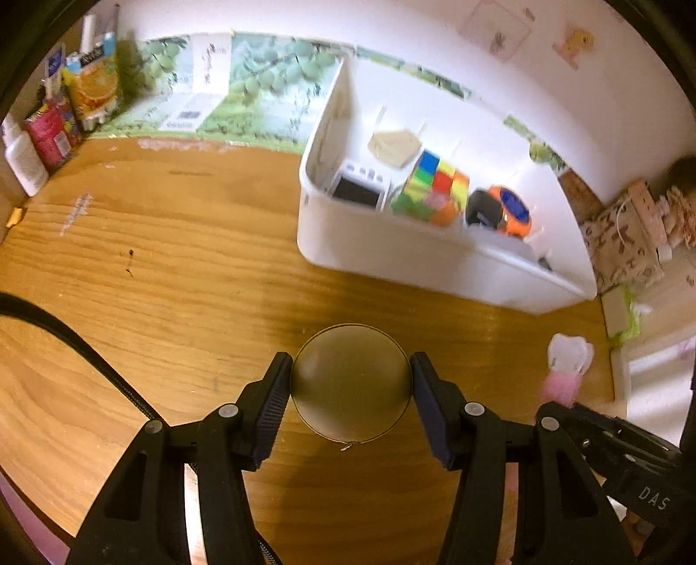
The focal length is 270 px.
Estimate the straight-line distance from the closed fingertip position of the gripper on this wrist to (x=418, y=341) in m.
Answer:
0.105

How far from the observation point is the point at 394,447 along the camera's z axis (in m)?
0.179

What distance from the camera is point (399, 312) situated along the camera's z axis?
0.222 metres

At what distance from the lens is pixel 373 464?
17.0 centimetres

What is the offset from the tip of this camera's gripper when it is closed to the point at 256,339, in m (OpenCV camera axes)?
(-0.066, 0.000, 0.051)

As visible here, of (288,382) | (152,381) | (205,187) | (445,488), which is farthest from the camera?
(205,187)

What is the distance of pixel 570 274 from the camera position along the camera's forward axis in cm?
24.3

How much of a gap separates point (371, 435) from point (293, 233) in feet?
0.562

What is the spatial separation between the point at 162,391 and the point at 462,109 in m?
0.440

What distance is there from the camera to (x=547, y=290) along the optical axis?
0.691ft

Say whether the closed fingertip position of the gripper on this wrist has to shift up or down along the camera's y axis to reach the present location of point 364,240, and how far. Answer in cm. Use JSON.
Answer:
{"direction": "up", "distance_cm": 6.8}

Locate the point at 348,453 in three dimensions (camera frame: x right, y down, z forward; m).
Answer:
(-0.001, 0.118, 0.169)

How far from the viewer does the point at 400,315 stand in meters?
0.221

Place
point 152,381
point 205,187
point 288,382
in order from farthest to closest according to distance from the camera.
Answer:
point 205,187, point 152,381, point 288,382

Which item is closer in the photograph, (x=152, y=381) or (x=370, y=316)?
(x=152, y=381)

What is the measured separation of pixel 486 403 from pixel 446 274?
0.131 meters

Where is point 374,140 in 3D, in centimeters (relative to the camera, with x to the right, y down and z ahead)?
(3.0, -17.9, 28.2)

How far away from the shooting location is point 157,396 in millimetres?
144

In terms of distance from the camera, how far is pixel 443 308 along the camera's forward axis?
0.776 ft

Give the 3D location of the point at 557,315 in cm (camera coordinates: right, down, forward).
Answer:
(29.7, 3.5, 29.5)

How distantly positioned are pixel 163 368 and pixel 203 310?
54 millimetres

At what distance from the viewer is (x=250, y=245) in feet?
0.676

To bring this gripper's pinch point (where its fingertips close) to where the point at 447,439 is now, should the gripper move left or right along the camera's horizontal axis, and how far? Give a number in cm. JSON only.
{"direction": "right", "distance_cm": 3.0}

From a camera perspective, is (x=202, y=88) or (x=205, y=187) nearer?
(x=205, y=187)

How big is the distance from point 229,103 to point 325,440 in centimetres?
39.2

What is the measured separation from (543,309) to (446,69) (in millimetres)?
317
